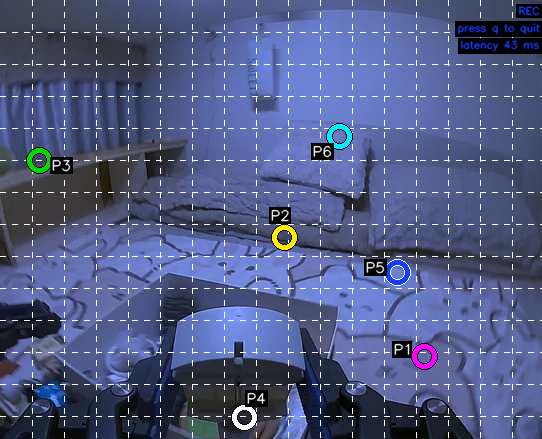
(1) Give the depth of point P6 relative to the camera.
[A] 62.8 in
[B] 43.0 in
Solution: B
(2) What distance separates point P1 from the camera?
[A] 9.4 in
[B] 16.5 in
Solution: B
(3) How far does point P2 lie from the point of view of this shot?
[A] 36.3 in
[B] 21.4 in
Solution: A
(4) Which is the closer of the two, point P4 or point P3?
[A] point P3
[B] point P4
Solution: B
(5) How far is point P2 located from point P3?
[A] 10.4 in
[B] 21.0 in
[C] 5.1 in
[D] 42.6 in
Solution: D
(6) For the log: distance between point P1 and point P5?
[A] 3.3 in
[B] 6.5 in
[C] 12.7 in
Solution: C
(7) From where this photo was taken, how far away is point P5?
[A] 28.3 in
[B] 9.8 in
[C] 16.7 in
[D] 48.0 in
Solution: A
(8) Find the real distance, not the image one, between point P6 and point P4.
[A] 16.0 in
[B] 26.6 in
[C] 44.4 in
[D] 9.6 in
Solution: C
